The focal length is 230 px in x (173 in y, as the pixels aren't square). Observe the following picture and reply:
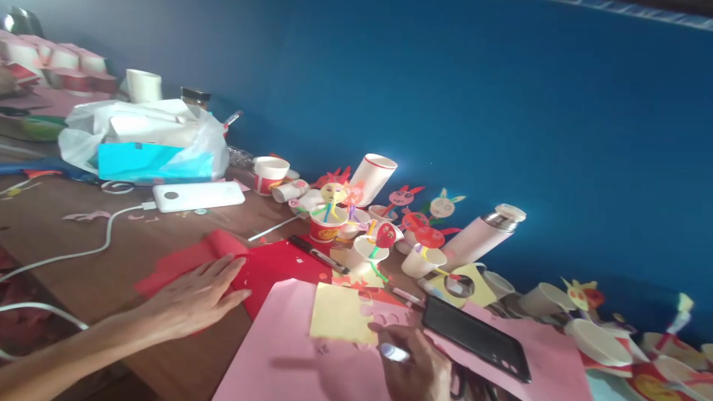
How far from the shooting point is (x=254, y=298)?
33.4cm

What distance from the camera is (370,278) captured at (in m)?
0.45

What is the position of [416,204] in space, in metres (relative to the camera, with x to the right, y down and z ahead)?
(0.138, 0.010, 0.553)

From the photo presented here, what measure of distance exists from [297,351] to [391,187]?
41.7 cm

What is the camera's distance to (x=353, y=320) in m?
0.36

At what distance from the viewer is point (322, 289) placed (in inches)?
15.23

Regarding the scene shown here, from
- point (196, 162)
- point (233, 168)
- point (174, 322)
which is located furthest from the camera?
point (233, 168)

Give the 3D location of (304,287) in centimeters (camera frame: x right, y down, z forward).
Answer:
(-8.4, 18.4, 37.7)

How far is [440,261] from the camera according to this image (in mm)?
472

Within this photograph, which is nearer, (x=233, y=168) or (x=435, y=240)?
(x=435, y=240)

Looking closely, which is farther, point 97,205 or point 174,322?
point 97,205

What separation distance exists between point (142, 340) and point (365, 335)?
26.4cm

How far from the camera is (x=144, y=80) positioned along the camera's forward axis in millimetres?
591

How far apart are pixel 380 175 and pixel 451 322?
35.9 cm

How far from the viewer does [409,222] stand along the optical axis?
51.9cm

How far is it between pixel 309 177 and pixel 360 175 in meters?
0.19

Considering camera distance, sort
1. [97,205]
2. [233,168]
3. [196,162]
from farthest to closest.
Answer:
[233,168] > [196,162] > [97,205]

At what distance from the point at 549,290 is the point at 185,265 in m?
0.68

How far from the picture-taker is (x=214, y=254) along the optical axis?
368 mm

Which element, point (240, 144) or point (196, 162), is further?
point (240, 144)

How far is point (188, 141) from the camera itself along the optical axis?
1.642ft

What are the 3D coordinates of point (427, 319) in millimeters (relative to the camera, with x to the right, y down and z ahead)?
(113, 253, 389)

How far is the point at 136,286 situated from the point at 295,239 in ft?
0.79
